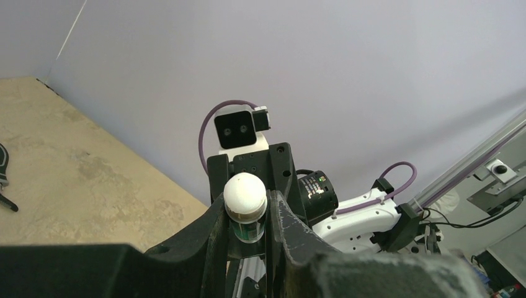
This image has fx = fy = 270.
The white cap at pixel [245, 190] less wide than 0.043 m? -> Yes.
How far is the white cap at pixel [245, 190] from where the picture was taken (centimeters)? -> About 10.8 cm.
